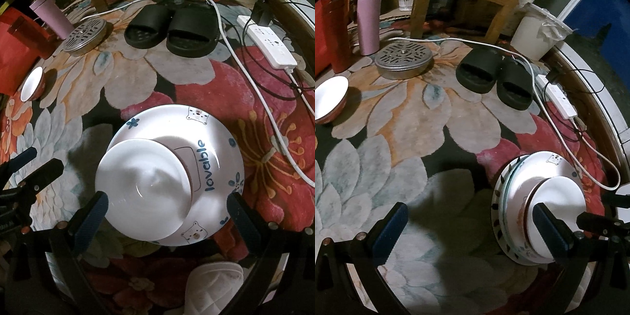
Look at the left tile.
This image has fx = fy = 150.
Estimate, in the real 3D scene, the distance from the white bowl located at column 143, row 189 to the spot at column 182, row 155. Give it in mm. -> ~72 mm
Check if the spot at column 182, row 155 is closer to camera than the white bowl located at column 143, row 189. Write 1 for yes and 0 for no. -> 0
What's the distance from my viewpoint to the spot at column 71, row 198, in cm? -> ~26.5 cm
